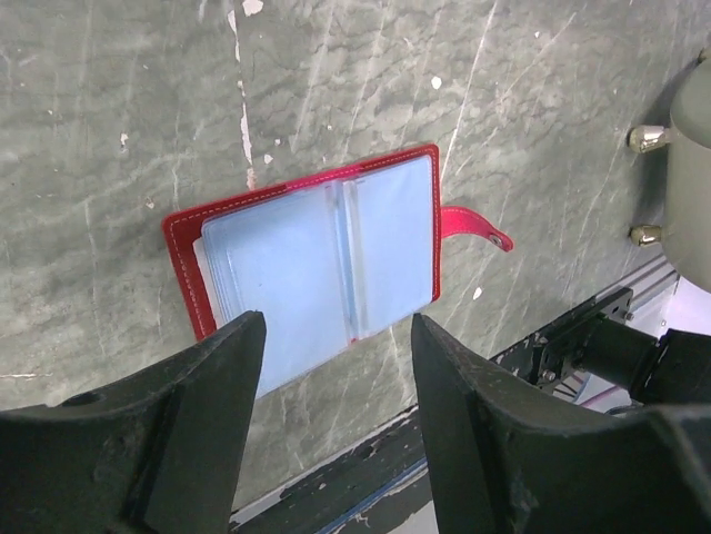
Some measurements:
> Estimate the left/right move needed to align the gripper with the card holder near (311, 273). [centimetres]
left: 2.3 centimetres
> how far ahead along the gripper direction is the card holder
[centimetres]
5.6 centimetres
